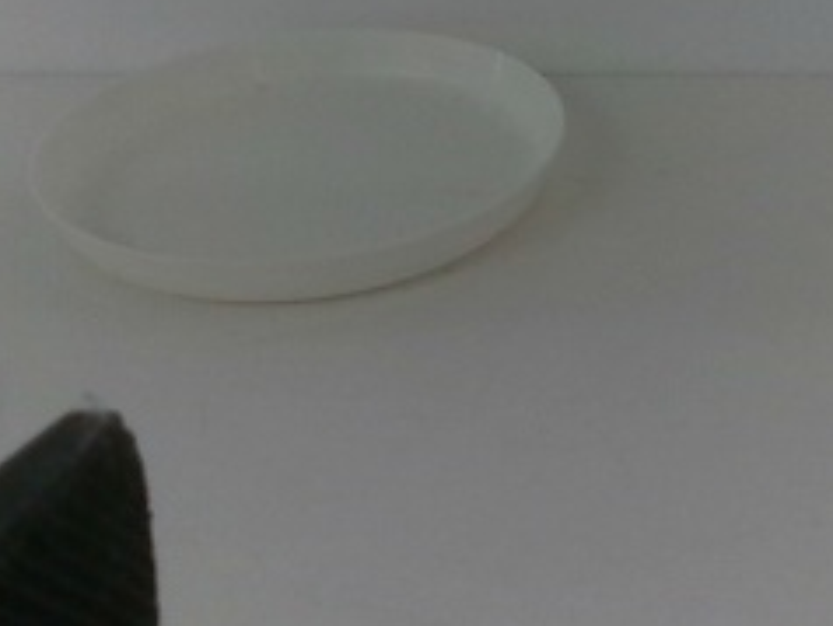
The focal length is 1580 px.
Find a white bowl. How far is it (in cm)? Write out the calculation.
Location: (302, 166)
Edge pixels: (33, 166), (547, 166)
Apparent size = 547 - 33 = 514 px
Actual size: about 18.2 cm
Depth = focal length * actual size / apparent size = 1580 * 18.2 / 514 = 55.9 cm
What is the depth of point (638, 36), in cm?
64.0
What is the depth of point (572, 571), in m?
0.381
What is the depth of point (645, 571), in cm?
38.0
